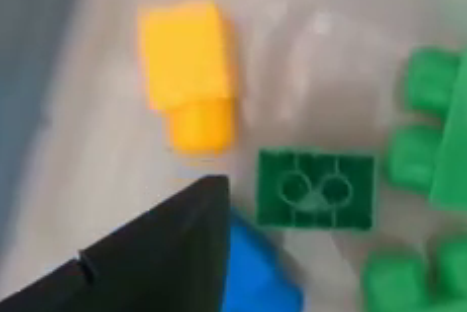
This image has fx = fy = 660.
**If this photo were mirrored horizontally, which would appear on the right, the yellow block at pixel column 189, row 73 or the small green block at pixel column 316, row 191?**
The yellow block.

**Would moving the gripper rightward in the image take it from the yellow block at pixel column 189, row 73 toward the small green block at pixel column 316, row 191?**
Yes.

